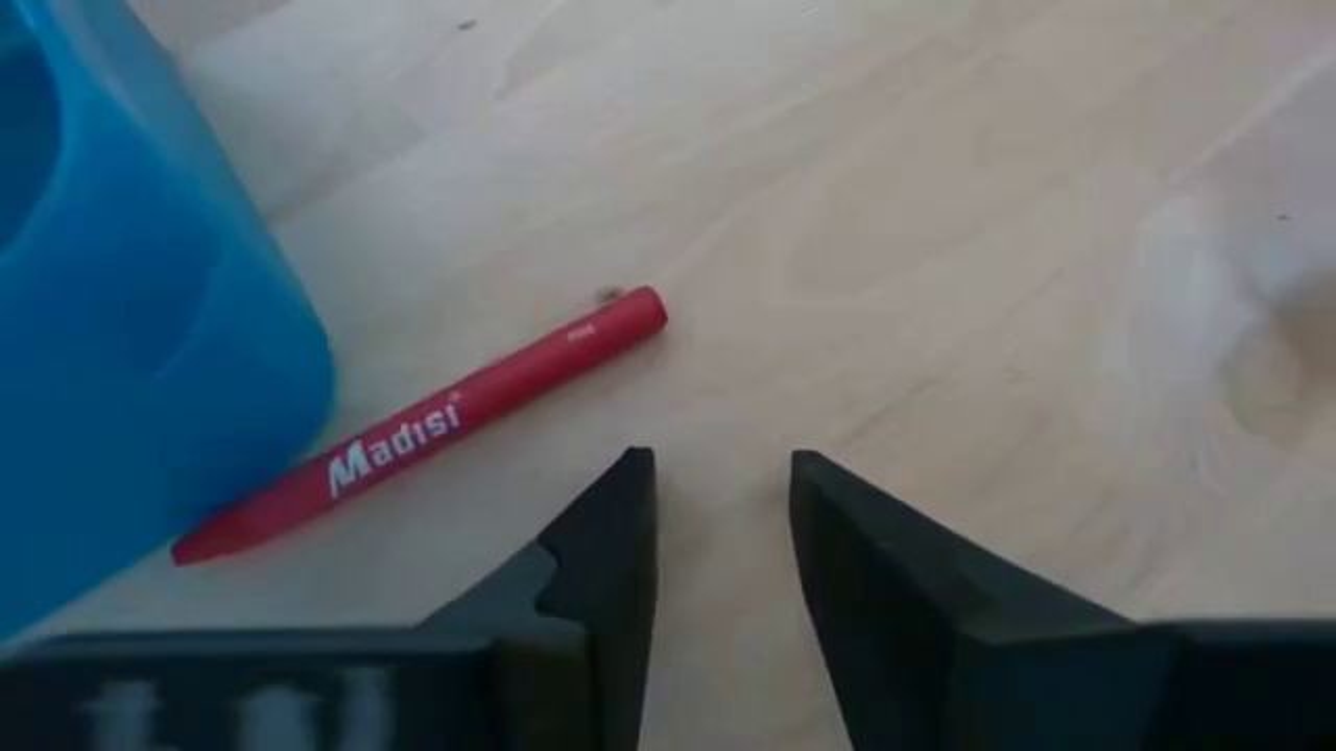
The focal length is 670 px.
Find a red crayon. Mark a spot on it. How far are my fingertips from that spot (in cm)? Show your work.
Where the fingertips would meet: at (732, 485), depth ≈ 10.9 cm
Red crayon: at (428, 426), depth ≈ 11.5 cm
Ahead = object depth - fingertip depth = 11.5 - 10.9 = 0.6 cm
Right of the fingertips ≈ -5.1 cm
Down from the fingertips ≈ -0.9 cm
Total distance = sqrt(ahead^2 + right^2 + down^2) = sqrt(0.6^2 + (-5.1)^2 + (-0.9)^2) = 5.2 cm
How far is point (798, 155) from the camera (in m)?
0.145
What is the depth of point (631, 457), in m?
0.101
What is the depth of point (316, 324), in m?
0.108
